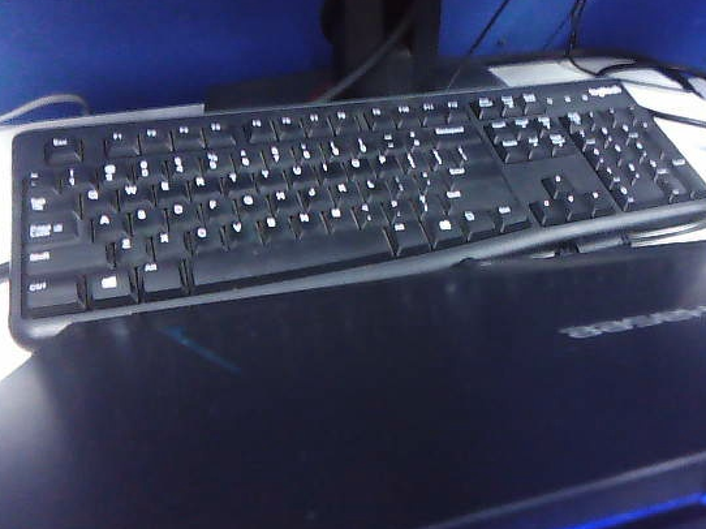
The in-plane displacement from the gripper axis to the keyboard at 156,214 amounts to 13 cm left and 6 cm down.
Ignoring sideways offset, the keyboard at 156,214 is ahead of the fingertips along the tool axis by 24 cm.
